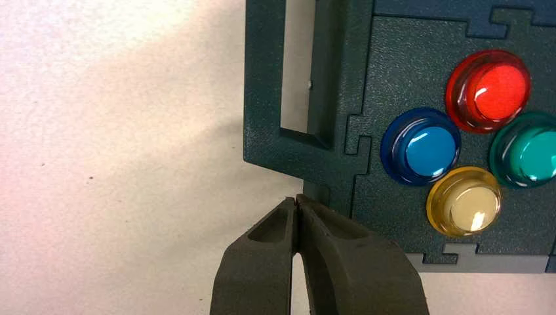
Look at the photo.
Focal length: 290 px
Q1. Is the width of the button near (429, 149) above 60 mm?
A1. Nope

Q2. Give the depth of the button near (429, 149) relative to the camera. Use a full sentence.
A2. From the viewpoint of this photo, the button near (429, 149) is 4 in away.

